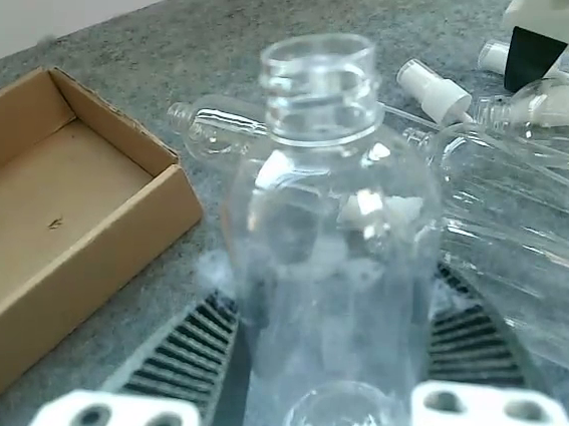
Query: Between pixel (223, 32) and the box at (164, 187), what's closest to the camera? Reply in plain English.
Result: Looking at pixel (223, 32) and the box at (164, 187), what sits nearer the lens is the box at (164, 187).
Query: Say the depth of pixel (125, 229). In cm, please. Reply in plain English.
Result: From the lens, pixel (125, 229) is about 20.5cm away.
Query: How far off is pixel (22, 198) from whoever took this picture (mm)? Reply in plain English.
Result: Looking through the camera, pixel (22, 198) is about 279mm away.
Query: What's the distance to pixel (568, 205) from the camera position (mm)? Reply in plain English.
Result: Pixel (568, 205) is at a depth of 214mm.
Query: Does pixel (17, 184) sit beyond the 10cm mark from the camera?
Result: Yes.
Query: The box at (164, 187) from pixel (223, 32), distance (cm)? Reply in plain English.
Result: The distance separating the box at (164, 187) and pixel (223, 32) is roughly 19.5cm.
